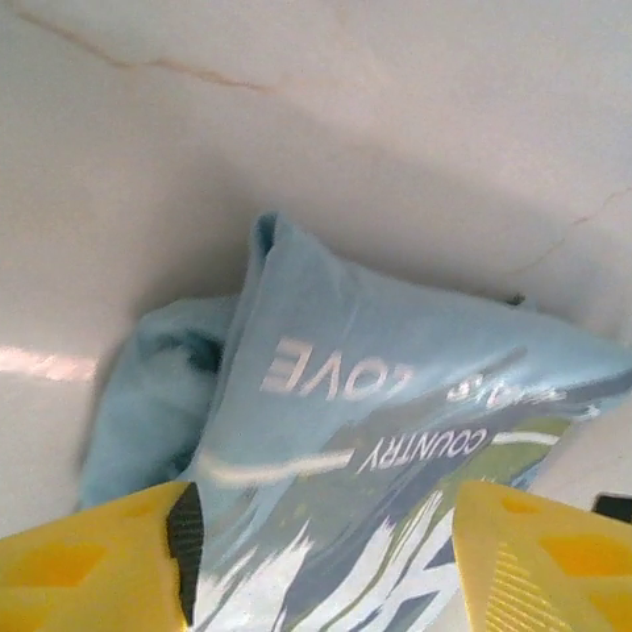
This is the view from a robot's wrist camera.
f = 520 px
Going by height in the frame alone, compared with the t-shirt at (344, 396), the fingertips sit lower.
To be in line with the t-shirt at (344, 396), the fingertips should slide 0.5 centimeters right.
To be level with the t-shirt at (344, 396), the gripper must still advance 4.5 centimeters.
